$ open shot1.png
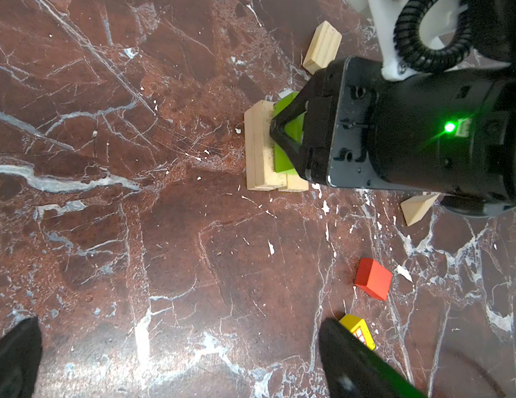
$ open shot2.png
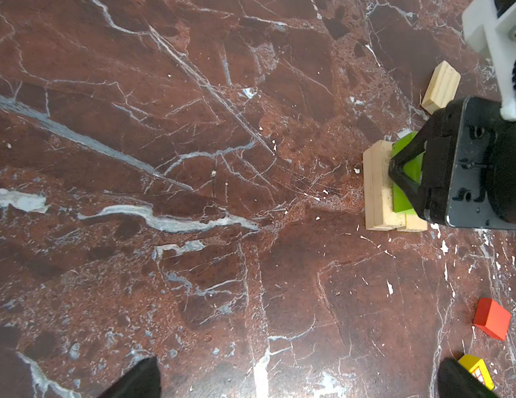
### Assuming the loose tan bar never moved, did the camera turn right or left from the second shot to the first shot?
right

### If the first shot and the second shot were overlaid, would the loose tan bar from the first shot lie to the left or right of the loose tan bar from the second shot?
left

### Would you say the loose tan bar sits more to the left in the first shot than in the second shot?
yes

